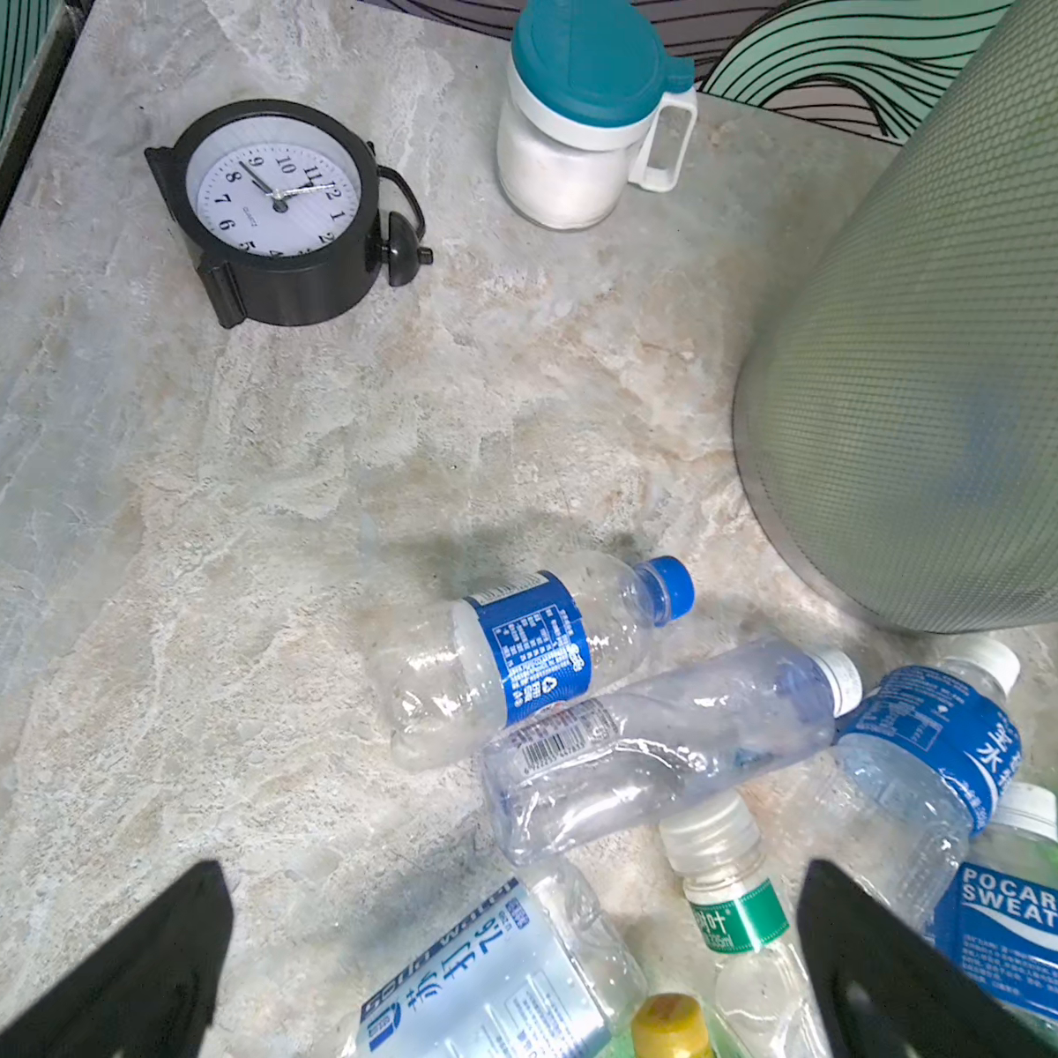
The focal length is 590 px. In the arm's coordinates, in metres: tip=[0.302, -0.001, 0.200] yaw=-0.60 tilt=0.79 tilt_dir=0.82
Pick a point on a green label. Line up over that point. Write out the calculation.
Green label: pixel (741, 923)
Going straight down, the gripper lands at: (443, 798)
Error right in the image ≈ 0.121 m
Error up in the image ≈ -0.043 m
Image right, in the arm's axes = (cos(yaw), sin(yaw)) = (cos(-0.60), sin(-0.60)) = (0.825, -0.565)
Image up, in the arm's axes = (-sin(yaw), cos(yaw)) = (0.565, 0.825)
Move = error right × image right + error up × image up = 0.121 × (0.825, -0.565) + (-0.043) × (0.565, 0.825) = (0.076, -0.104) m
New position = tip + move = (0.302, -0.001) + (0.076, -0.104) = (0.378, -0.105) m
Distance to move = √(0.076² + (-0.104)²) = 0.129 m
Already lined up (within 0.02 m)? 0.129 ≥ 0.02, so no
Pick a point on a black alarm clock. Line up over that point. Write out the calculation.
Black alarm clock: pixel (271, 178)
Going straight down, the gripper lands at: (443, 798)
Error right in the image ≈ -0.103 m
Error up in the image ≈ 0.293 m
Image right, in the arm's axes = (cos(yaw), sin(yaw)) = (cos(-0.60), sin(-0.60)) = (0.825, -0.565)
Image up, in the arm's axes = (-sin(yaw), cos(yaw)) = (0.565, 0.825)
Move = error right × image right + error up × image up = -0.103 × (0.825, -0.565) + 0.293 × (0.565, 0.825) = (0.081, 0.300) m
New position = tip + move = (0.302, -0.001) + (0.081, 0.300) = (0.383, 0.299) m
Distance to move = √(0.081² + 0.300²) = 0.311 m
Already lined up (within 0.02 m)? 0.311 ≥ 0.02, so no
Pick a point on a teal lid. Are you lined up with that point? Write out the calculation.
Teal lid: pixel (593, 63)
Going straight down, the gripper lands at: (443, 798)
Error right in the image ≈ 0.061 m
Error up in the image ≈ 0.335 m
Image right, in the arm's axes = (cos(yaw), sin(yaw)) = (cos(-0.60), sin(-0.60)) = (0.825, -0.565)
Image up, in the arm's axes = (-sin(yaw), cos(yaw)) = (0.565, 0.825)
Move = error right × image right + error up × image up = 0.061 × (0.825, -0.565) + 0.335 × (0.565, 0.825) = (0.240, 0.242) m
New position = tip + move = (0.302, -0.001) + (0.240, 0.242) = (0.542, 0.241) m
Distance to move = √(0.240² + 0.242²) = 0.341 m
Lined up (within 0.02 m)? 0.341 ≥ 0.02, so no
